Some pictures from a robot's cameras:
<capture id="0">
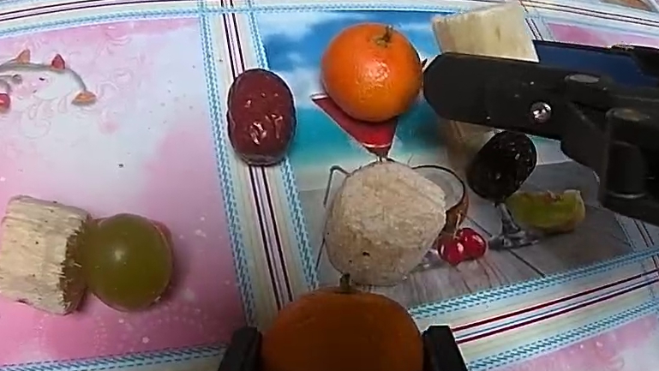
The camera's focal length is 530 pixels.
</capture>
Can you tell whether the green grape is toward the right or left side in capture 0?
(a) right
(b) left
(b) left
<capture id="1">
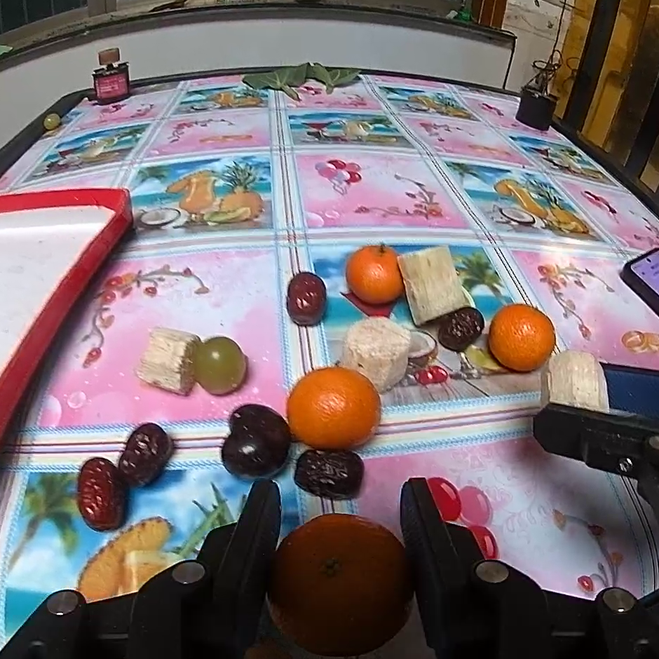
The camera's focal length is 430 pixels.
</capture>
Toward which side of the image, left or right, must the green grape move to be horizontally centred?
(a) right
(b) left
(a) right
